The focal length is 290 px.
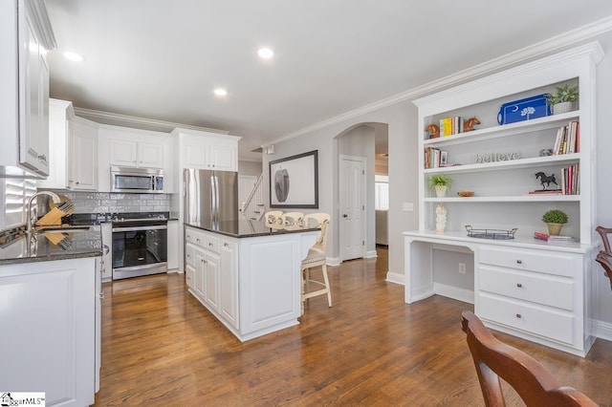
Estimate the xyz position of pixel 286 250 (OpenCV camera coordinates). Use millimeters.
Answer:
(-179, 432, 2691)

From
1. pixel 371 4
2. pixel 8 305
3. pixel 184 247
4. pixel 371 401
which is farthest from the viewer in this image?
pixel 184 247

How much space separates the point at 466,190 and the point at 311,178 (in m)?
2.93

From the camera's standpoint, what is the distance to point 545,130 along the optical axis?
278 centimetres

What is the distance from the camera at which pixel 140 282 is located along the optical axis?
14.1ft

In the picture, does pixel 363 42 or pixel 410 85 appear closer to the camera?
pixel 363 42

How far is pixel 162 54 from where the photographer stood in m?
2.91

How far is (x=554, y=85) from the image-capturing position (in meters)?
2.71

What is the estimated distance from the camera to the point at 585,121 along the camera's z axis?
2.35 metres

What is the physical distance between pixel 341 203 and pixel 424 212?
213cm

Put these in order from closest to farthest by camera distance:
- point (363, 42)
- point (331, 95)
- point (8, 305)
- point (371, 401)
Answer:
point (8, 305)
point (371, 401)
point (363, 42)
point (331, 95)

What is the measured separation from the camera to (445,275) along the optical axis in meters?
3.60

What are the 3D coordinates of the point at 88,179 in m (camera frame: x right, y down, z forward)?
(-3.23, -0.36, 4.38)

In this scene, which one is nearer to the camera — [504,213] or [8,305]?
[8,305]

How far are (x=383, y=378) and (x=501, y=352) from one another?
1.72 metres

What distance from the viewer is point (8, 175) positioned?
1.89 meters

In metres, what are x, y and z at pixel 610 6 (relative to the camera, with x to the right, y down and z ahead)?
(2.35, -1.52, 2.27)

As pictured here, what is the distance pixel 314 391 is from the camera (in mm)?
1814

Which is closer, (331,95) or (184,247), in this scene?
(331,95)

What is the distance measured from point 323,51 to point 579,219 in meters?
2.71

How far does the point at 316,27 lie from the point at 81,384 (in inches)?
115

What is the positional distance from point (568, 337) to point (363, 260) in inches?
140

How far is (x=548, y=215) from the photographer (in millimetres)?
2609
